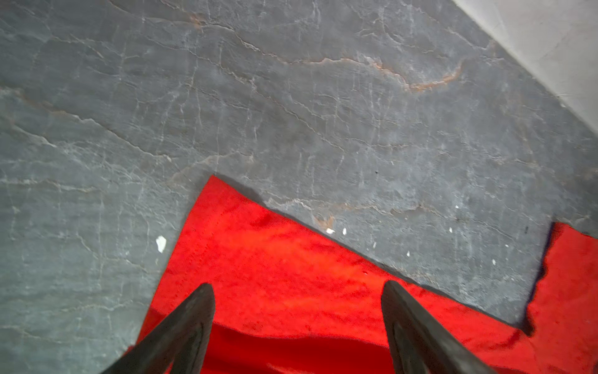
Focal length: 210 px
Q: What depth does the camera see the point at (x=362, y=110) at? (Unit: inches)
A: 7.7 inches from the camera.
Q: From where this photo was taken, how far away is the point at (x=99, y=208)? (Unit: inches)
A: 5.5 inches, roughly.
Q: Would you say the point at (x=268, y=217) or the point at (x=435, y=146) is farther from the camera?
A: The point at (x=435, y=146), by depth.
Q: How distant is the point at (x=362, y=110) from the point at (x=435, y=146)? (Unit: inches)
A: Close to 3.5 inches.
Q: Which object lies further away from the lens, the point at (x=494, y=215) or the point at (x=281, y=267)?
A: The point at (x=494, y=215) lies farther out.
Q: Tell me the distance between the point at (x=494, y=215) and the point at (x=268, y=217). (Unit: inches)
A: Roughly 10.1 inches.
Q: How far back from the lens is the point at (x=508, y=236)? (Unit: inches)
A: 9.5 inches or so.
